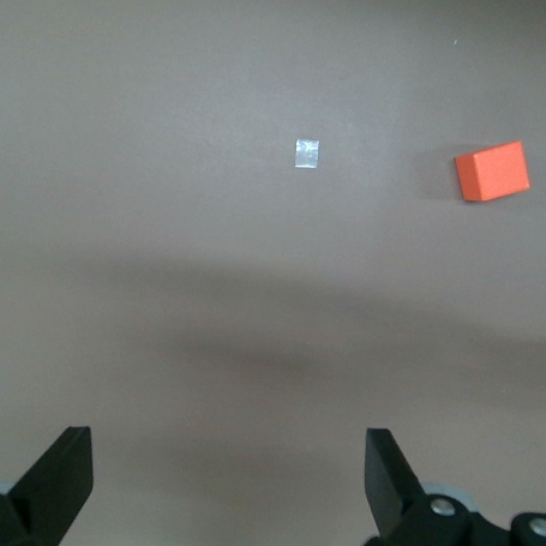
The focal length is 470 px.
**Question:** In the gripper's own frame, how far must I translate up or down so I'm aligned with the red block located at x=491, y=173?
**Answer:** up 12.5 centimeters

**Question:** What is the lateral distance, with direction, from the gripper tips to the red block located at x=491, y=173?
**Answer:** right 24.1 centimeters

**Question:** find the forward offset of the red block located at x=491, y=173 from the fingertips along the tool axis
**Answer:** 30.9 centimeters

